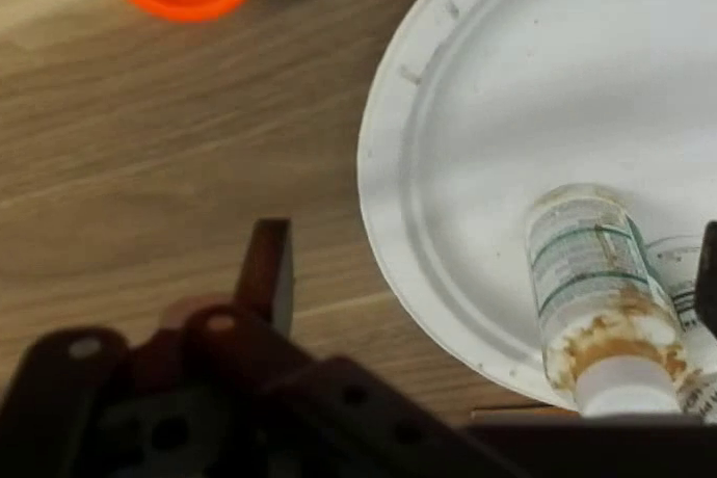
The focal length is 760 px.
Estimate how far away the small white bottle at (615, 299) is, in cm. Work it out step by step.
True size ≈ 3.8 cm
Edges: (537, 312), (664, 292)
Size in pixels = √((664 - 537)² + (312 - 292)²) = 129 px
Distance from the camera = focal length × true size / size in pixels = 760 × 3.8 / 129 = 22.4 cm
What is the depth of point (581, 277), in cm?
23.6
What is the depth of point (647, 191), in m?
0.282
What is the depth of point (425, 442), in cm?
8.4
